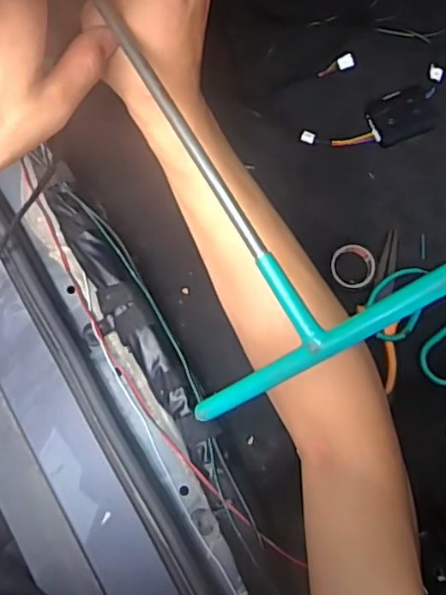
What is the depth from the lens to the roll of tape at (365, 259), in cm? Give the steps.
Edges: (329, 266), (376, 266)
Actual span parallel to the image plane ≈ 4.6 cm
Span in the image = 376 - 329 = 47 px
Focal length ≈ 600 px
Distance from the camera = focal length · actual span / span in the image = 600 · 4.6 / 47 = 58.7 cm
